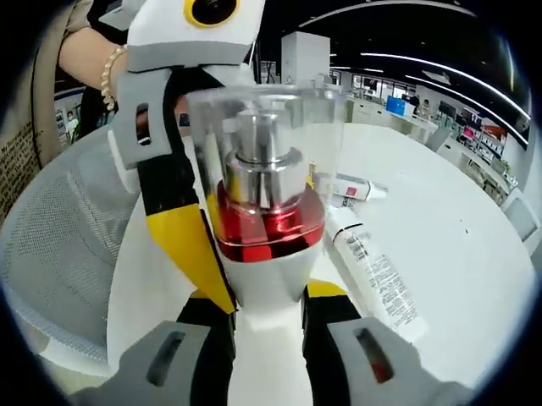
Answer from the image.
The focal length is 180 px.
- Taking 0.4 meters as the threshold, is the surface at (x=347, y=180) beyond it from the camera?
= No
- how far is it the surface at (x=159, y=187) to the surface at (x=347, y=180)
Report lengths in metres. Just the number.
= 0.257
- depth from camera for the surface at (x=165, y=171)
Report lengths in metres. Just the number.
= 0.065
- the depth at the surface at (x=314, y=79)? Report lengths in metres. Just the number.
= 3.308
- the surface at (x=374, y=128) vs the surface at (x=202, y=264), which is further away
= surface at (x=374, y=128)
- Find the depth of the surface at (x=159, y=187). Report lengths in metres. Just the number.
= 0.062
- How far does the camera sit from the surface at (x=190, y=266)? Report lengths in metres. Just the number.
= 0.067
